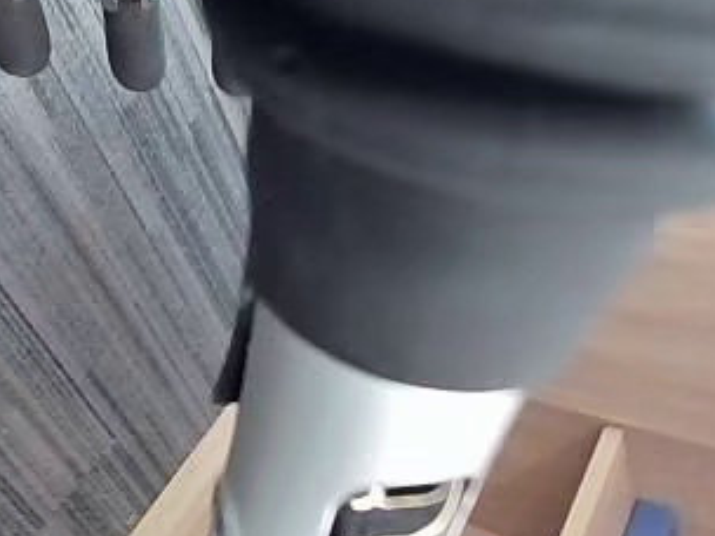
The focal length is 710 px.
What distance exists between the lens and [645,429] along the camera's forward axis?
0.826m

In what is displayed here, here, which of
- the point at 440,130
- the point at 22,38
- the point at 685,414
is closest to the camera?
the point at 440,130

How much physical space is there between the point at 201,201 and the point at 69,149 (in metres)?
0.211

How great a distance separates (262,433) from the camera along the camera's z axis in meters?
0.067

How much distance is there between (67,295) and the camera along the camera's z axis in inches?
28.95

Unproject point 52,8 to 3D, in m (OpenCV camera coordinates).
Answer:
(-0.308, -0.265, 0.667)

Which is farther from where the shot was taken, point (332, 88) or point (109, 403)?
point (109, 403)

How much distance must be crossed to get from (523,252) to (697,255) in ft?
2.272

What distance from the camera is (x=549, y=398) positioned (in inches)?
34.33

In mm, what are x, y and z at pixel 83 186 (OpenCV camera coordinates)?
(-297, -87, 732)

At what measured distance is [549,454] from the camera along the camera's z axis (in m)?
0.932

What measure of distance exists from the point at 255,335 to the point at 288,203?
16mm

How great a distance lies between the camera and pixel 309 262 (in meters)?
0.056

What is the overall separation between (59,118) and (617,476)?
0.700m

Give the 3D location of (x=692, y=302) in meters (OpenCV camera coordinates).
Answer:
(0.294, 0.028, 0.715)

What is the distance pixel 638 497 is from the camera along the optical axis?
904 millimetres

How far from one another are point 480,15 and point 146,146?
31.87 inches

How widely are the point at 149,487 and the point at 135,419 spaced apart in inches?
3.85

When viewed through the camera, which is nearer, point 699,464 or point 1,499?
point 1,499

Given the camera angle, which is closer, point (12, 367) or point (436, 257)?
point (436, 257)

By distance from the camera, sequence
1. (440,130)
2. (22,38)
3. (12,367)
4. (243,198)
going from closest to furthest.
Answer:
(440,130)
(22,38)
(12,367)
(243,198)

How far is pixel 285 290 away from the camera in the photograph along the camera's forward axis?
0.194ft

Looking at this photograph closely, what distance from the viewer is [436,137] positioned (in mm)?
48
